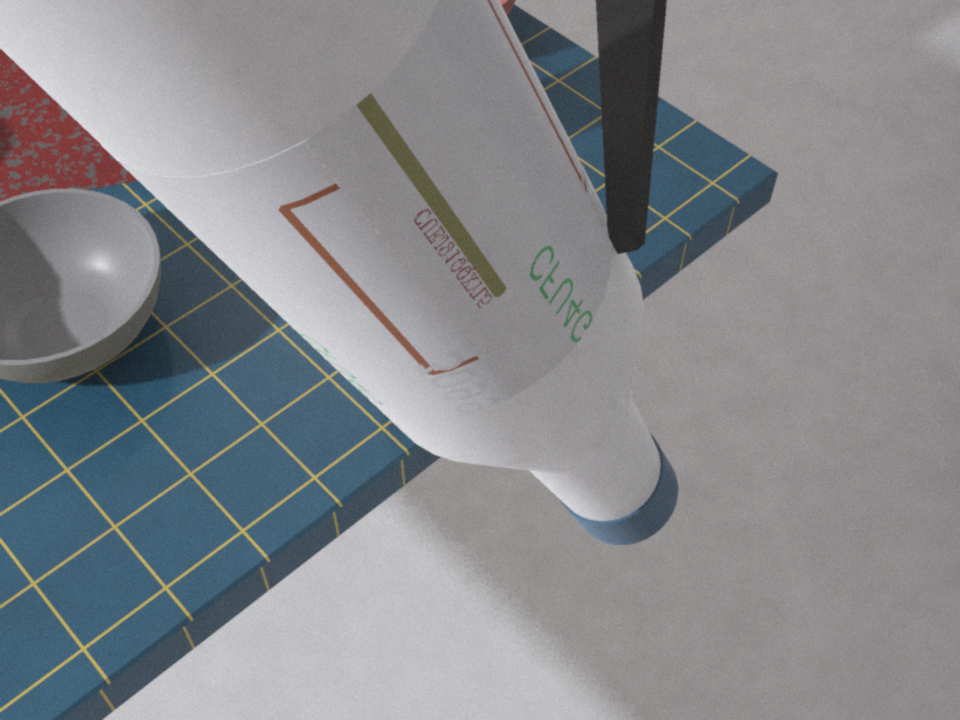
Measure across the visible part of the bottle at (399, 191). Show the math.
Actual size: about 5.7 cm
Opposite edges: (281, 316), (527, 58)
Size in the image = sqrt((527 - 281)^2 + (316 - 58)^2) = 356 px
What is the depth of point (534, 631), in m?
1.306
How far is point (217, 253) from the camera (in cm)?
17.6
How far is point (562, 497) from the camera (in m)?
0.286
